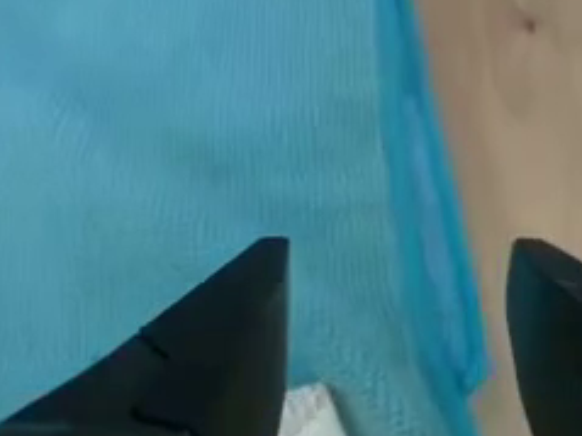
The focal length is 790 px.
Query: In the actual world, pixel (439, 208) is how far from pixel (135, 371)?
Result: 13.8 cm.
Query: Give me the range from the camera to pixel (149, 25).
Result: 23.3 cm.
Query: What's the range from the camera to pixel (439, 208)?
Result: 19.7 cm.
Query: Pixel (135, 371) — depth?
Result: 7.0 cm.
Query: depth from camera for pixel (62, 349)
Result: 19.3 cm.
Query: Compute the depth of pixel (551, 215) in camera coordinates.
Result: 19.6 cm.
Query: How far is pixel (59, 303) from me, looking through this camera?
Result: 19.8 cm.
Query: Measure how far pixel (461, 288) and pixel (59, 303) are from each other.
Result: 9.7 cm.
